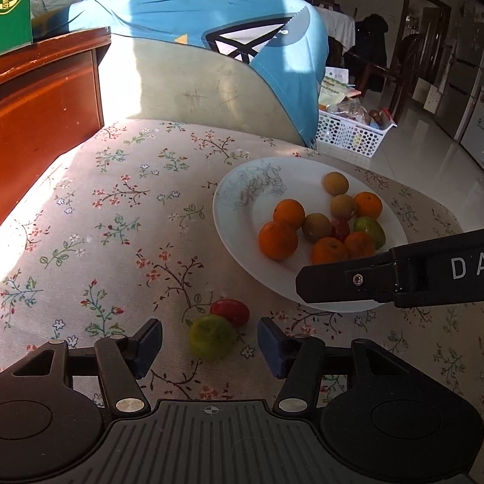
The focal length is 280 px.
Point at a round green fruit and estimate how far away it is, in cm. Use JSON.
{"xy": [212, 337], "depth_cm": 15.9}
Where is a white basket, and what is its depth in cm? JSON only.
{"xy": [349, 135], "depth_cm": 104.8}
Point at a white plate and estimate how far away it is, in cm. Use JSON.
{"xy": [248, 195], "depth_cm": 26.8}
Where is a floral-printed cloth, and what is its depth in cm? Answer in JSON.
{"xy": [119, 244], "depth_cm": 23.2}
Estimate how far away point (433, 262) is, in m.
0.059
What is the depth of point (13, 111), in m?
0.206
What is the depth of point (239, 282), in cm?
21.4
